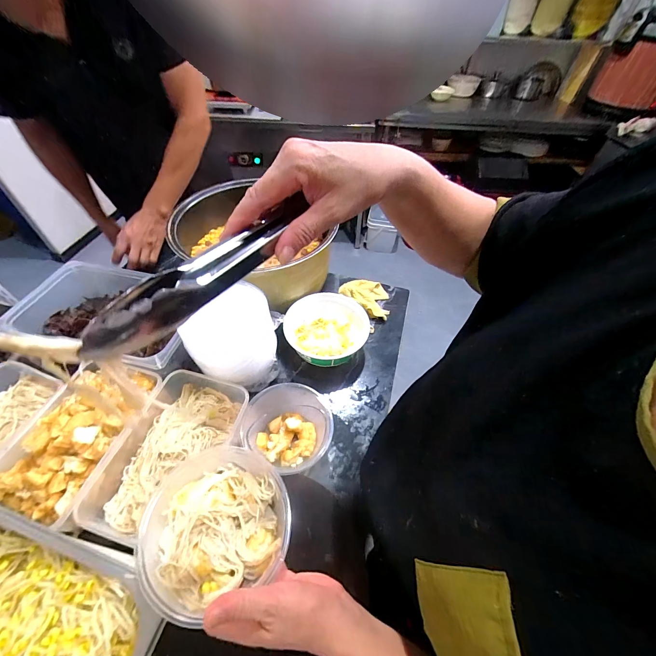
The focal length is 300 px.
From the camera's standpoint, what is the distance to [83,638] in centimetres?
30.6

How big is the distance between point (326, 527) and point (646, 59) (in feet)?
8.26

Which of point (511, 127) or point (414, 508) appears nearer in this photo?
point (414, 508)

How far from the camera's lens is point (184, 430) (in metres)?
0.50

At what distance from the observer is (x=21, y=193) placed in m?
1.67

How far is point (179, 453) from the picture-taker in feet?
1.55

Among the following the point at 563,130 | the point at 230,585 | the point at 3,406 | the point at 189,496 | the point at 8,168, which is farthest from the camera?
the point at 563,130

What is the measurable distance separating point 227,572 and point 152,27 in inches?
34.69

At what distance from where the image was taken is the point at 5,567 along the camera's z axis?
36.2 centimetres

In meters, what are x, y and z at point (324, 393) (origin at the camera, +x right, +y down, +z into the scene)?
(-0.006, 0.125, 0.578)

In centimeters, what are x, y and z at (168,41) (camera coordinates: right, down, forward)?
(-30.7, -55.0, 58.3)

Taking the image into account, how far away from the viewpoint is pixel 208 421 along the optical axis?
508 mm

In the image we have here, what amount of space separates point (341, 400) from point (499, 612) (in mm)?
407

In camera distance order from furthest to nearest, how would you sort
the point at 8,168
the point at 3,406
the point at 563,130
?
the point at 563,130, the point at 8,168, the point at 3,406

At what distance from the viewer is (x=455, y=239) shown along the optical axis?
0.32 m

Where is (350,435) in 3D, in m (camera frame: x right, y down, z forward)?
(0.040, 0.189, 0.536)

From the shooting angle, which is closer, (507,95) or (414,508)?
(414,508)

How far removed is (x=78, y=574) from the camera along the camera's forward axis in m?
0.33

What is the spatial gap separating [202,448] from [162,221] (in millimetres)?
588

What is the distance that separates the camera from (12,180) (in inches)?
63.56

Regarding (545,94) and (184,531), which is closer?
(184,531)

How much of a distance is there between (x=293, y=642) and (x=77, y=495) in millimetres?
346

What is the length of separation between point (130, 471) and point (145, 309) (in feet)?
1.37
